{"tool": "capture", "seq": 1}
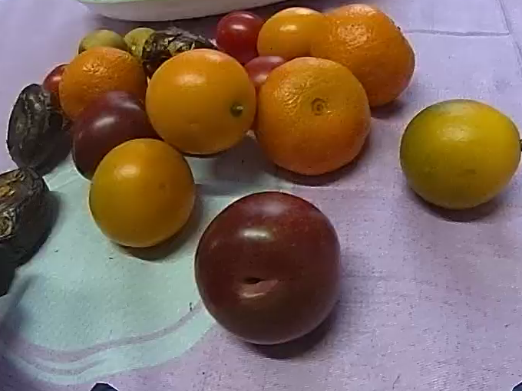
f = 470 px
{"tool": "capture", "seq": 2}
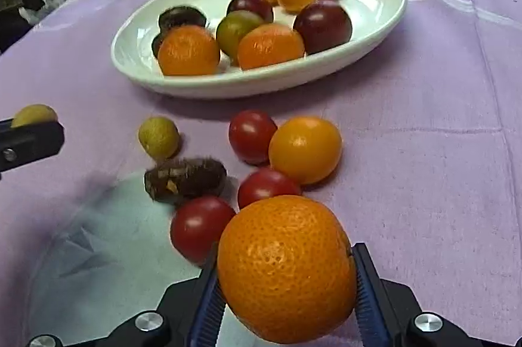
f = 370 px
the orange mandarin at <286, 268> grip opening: 3.7 cm
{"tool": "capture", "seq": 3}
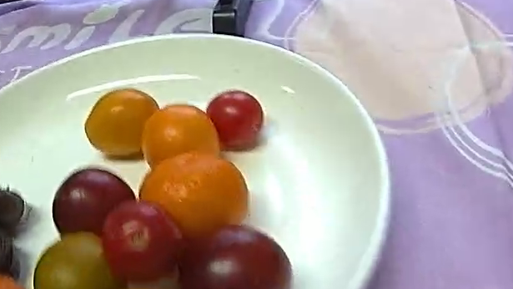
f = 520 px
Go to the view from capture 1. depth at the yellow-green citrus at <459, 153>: 14.0 cm
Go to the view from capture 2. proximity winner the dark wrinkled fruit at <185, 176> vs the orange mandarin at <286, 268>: The orange mandarin
